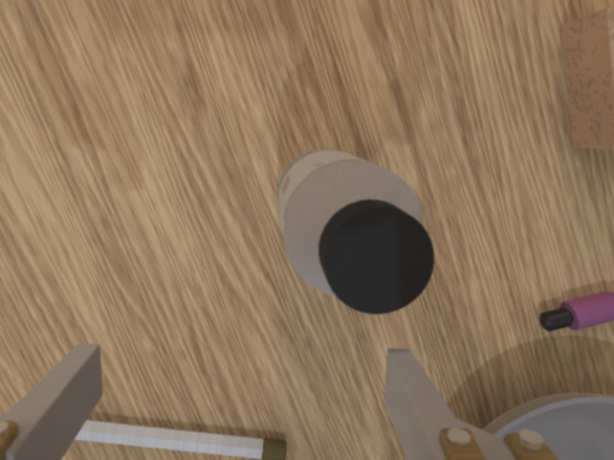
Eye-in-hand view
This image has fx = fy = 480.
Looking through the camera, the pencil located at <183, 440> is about 10 inches away.
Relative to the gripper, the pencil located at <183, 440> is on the left.
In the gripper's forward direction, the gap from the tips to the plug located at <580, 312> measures 4 inches.
